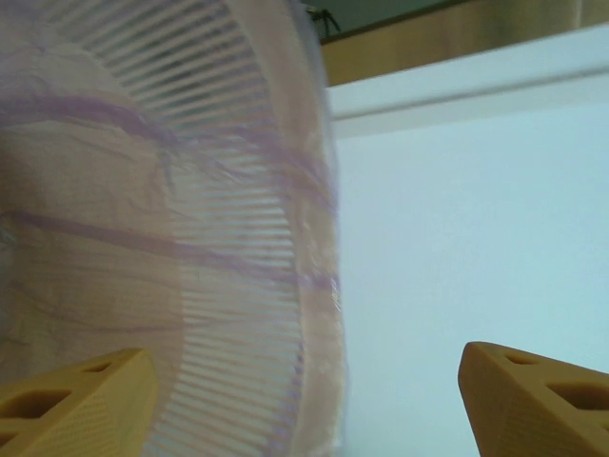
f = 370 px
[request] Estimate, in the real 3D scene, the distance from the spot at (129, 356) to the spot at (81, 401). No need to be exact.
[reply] That's roughly 2 centimeters.
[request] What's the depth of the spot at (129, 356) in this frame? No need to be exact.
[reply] Its depth is about 8 centimeters.
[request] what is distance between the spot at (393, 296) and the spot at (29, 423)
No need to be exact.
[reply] roughly 54 centimeters
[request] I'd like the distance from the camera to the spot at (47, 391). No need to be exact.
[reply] Roughly 7 centimeters.
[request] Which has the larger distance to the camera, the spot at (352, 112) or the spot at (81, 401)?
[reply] I'd go with the spot at (352, 112).
